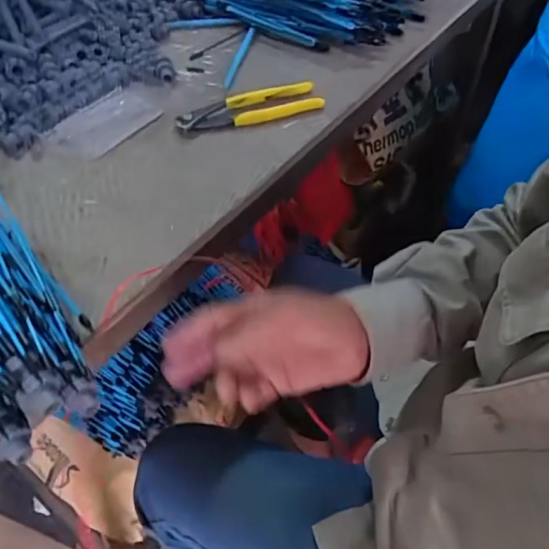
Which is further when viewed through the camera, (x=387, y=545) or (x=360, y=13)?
(x=360, y=13)

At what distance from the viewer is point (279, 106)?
1.816 feet

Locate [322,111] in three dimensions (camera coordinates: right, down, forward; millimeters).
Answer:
(54, -185, 556)

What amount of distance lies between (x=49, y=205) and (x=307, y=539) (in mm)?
414

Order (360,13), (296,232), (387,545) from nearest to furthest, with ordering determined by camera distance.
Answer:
1. (387,545)
2. (360,13)
3. (296,232)

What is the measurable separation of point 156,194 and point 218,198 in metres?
0.06

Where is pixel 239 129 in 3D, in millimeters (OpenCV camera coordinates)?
(-38, -160, 541)

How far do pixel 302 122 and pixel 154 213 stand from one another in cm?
19.7

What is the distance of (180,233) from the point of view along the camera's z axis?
0.46 meters

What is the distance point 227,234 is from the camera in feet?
1.59

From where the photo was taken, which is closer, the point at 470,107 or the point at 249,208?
the point at 249,208

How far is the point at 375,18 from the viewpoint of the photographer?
0.63 metres

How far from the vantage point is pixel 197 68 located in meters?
0.62

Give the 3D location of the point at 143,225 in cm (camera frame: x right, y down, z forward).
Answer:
(-12.5, -4.6, 46.8)

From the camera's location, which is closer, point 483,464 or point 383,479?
point 483,464

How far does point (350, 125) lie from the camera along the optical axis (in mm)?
601

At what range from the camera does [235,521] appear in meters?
0.48

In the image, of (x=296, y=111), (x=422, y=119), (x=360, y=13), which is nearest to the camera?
(x=296, y=111)

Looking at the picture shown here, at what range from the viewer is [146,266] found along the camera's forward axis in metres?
0.43

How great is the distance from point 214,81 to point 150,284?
0.31m

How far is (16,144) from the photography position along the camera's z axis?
52.3cm

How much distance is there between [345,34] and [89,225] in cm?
39.7

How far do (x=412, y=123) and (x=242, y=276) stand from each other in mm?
471
